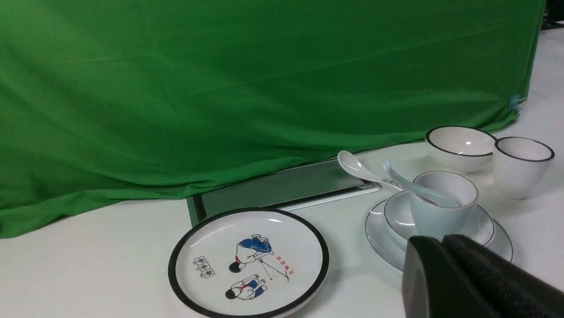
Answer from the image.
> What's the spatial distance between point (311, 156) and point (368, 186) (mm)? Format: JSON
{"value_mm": 110}
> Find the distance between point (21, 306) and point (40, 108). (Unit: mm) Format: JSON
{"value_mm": 240}
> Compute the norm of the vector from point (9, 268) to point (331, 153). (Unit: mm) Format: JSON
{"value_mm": 479}
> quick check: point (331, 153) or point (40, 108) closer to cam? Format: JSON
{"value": "point (40, 108)"}
